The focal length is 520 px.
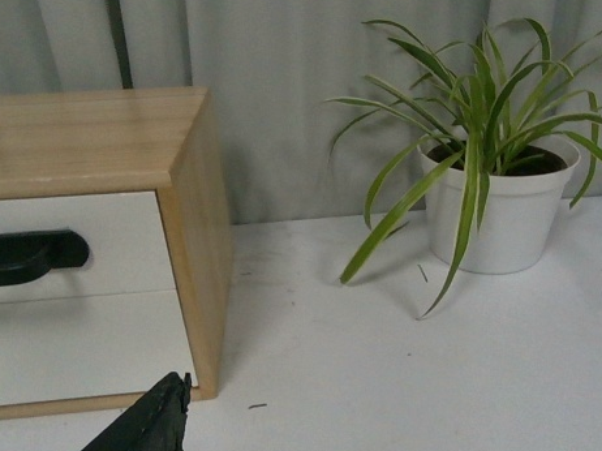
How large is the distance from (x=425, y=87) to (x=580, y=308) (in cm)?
32.9

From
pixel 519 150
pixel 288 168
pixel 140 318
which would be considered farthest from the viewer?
pixel 288 168

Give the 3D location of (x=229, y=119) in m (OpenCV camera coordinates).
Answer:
(-0.089, -0.134, 0.673)

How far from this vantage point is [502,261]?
0.602 meters

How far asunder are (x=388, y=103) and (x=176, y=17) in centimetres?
27.5

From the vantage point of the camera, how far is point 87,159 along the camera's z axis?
1.301 ft

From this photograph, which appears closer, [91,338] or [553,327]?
[91,338]

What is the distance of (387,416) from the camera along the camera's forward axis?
0.433m

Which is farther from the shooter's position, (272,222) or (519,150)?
(272,222)

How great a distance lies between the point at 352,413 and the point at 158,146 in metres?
0.274

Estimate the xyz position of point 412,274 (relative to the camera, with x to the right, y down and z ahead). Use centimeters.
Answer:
(13.6, 6.0, 62.3)

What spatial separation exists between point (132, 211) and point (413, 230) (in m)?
0.446

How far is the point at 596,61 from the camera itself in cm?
64.5

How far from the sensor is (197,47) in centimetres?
61.5

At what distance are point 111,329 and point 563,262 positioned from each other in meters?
0.524

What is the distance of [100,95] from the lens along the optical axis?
0.583 m

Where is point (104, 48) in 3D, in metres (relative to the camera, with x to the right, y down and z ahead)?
(-0.222, -0.200, 0.615)

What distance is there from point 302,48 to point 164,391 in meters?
0.597

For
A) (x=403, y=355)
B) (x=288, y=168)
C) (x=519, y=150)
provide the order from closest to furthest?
(x=403, y=355) → (x=519, y=150) → (x=288, y=168)

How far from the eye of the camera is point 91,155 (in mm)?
405

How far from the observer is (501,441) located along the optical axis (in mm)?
401

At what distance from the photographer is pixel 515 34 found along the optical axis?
24.53 inches

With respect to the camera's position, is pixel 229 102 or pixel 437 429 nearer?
pixel 437 429
